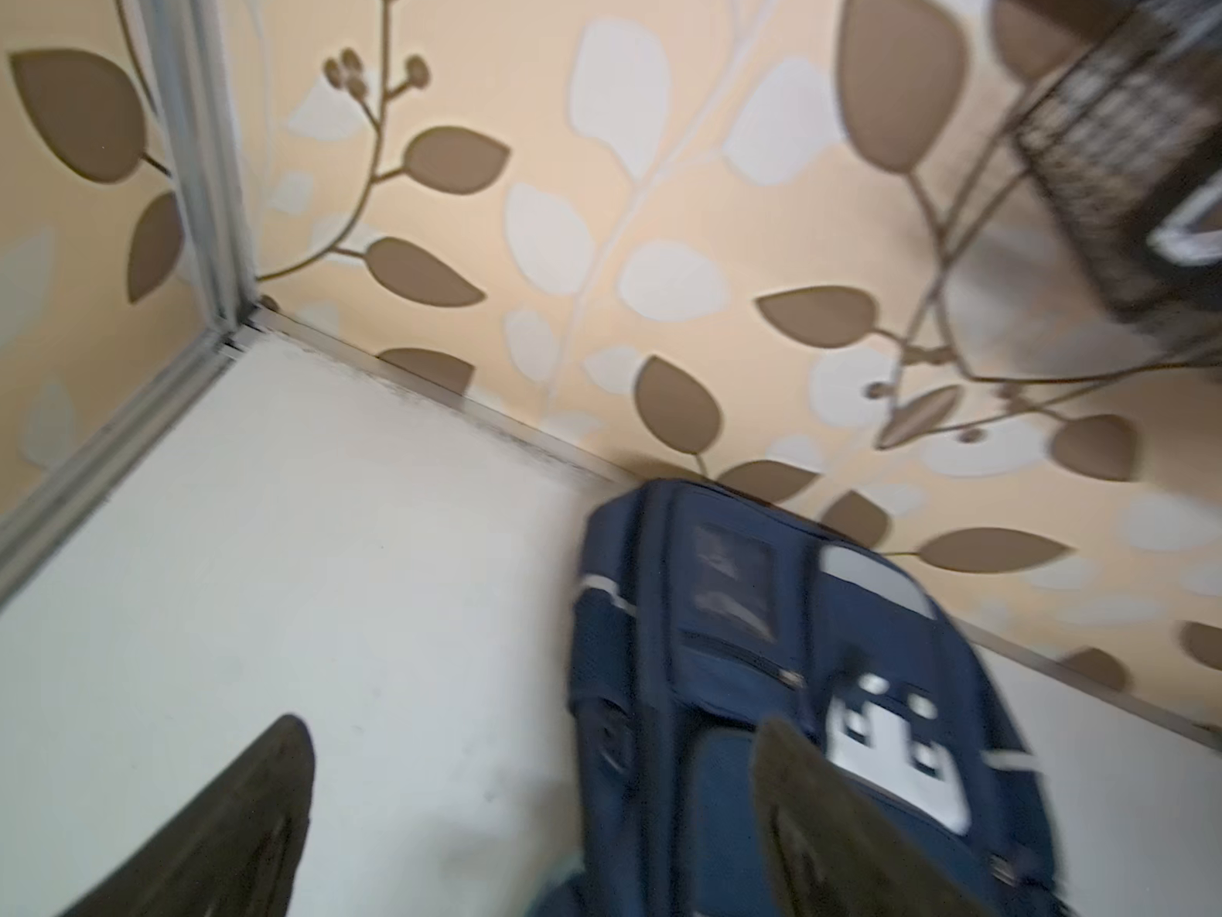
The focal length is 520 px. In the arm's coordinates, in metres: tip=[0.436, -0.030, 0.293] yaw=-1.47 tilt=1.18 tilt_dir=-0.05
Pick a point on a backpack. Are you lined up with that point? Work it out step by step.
Backpack: at (745, 618)
Going straight down, the gripper lands at: (369, 851)
Gap right in the image ~ 0.239 m
Gap up in the image ~ 0.132 m
Image right, in the arm's axes = (cos(yaw), sin(yaw)) = (cos(-1.47), sin(-1.47)) = (0.101, -0.995)
Image up, in the arm's axes = (-sin(yaw), cos(yaw)) = (0.995, 0.101)
Move = gap right * image right + gap up * image up = 0.239 * (0.101, -0.995) + 0.132 * (0.995, 0.101) = (0.155, -0.224) m
New position = tip + move = (0.436, -0.030) + (0.155, -0.224) = (0.591, -0.254) m
Length of the move = sqrt(0.155**2 + (-0.224)**2) = 0.272 m
Lined up (within 0.02 m)? 0.272 >= 0.02, so no
